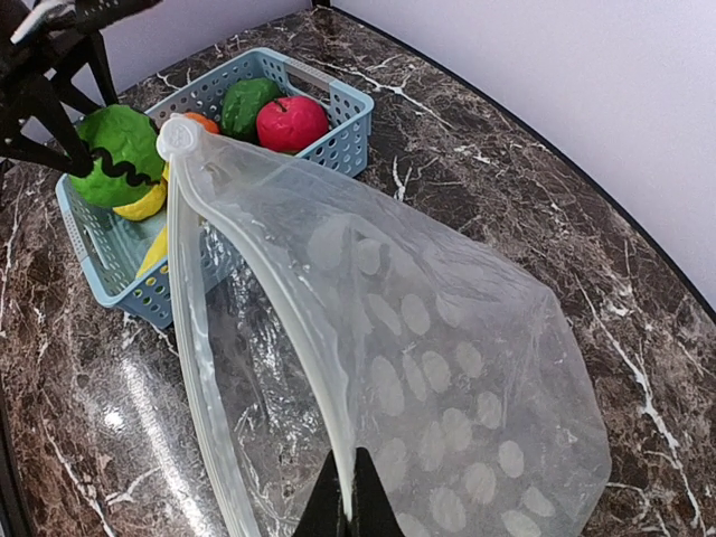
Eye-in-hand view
checking depth order, point x=293, y=373 or point x=31, y=274 nearer the camera?
Answer:
Point x=293, y=373
distance from camera to point x=515, y=492?
Answer:
About 9.1 inches
From where the camera stands, is point x=544, y=166 or point x=355, y=49 closer?
Answer:
Point x=544, y=166
Distance of point x=92, y=257 from the lens?
Answer:
About 11.0 inches
Tell me the distance from the viewpoint to point x=467, y=181.
Answer:
About 15.2 inches
Please compute the straight-line distance between point x=293, y=373 and point x=544, y=166.
Answer:
About 13.8 inches
How far apart, point to point, are point x=515, y=492 and point x=31, y=274?
Answer:
About 22.4 inches
Checking: how far is point x=355, y=49 from point x=467, y=181?
Answer:
About 12.4 inches
